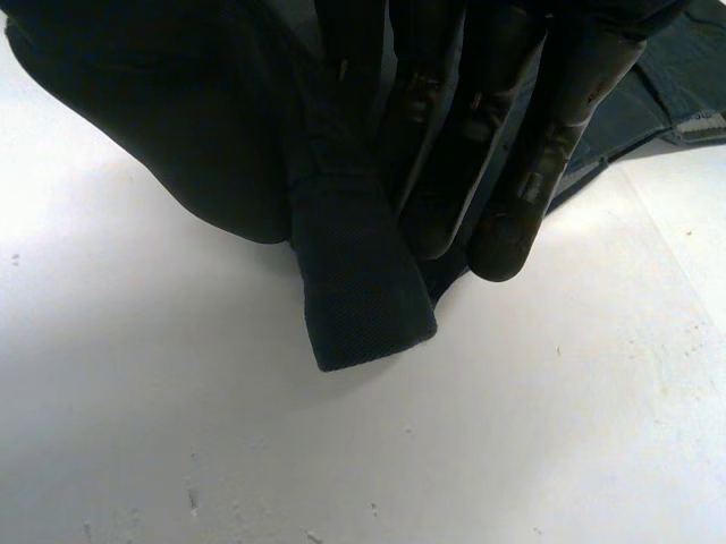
Which of point (652, 187) and point (275, 440) is at the greater distance from the camera?
Answer:
point (652, 187)
What's the camera's distance to point (431, 464)?
Answer:
12.6 centimeters
How big is the depth gap between point (695, 283) and point (112, 425)?
Answer:
10.7 centimeters
How far apart, point to point, are point (431, 464) and point (211, 325)?
Answer:
7.2 centimeters
Measure how far point (581, 234) and point (112, 425) are from each other.
Answer:
18.5 centimeters
